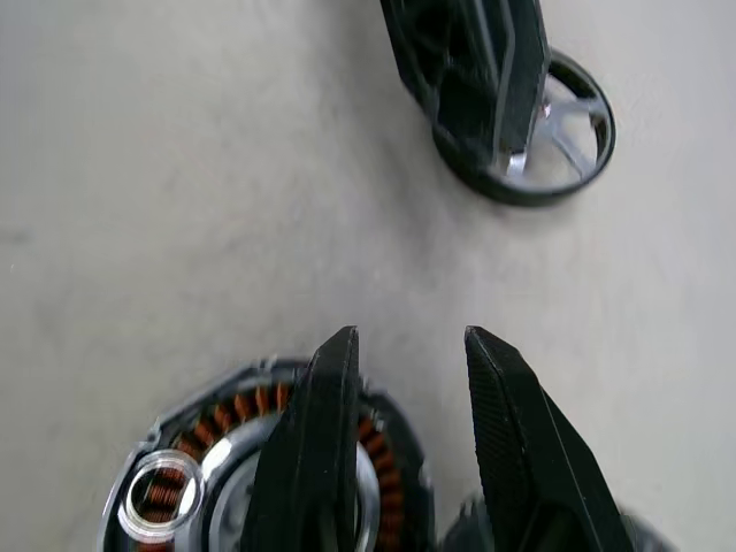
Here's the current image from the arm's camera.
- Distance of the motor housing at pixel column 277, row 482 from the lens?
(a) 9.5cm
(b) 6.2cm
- b
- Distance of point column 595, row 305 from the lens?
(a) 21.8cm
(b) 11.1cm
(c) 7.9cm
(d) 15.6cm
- a
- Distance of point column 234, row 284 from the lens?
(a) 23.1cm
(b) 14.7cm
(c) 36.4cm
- b
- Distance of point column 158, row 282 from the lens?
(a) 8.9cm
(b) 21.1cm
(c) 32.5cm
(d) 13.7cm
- d
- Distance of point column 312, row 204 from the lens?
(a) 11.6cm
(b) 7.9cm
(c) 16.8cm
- c
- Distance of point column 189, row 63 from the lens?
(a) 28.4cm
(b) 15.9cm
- b
